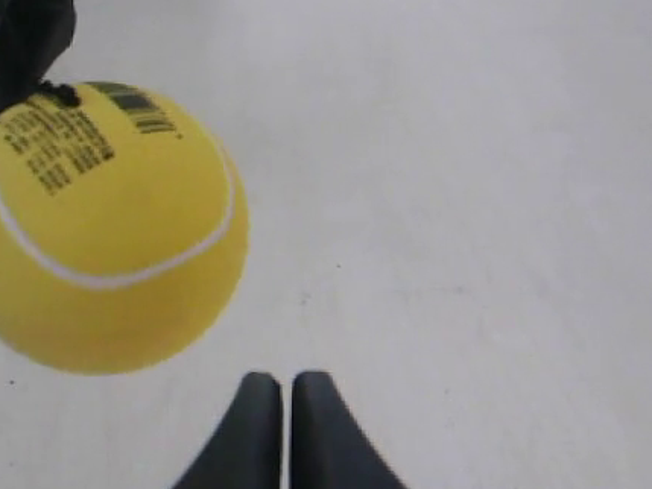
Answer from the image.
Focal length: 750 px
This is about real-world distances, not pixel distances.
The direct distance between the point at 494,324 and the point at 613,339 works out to 4.2 cm.
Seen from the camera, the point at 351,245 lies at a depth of 35.0 cm.
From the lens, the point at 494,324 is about 29.8 cm away.
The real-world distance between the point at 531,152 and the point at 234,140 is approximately 17.0 cm.
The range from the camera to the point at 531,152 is 38.8 cm.
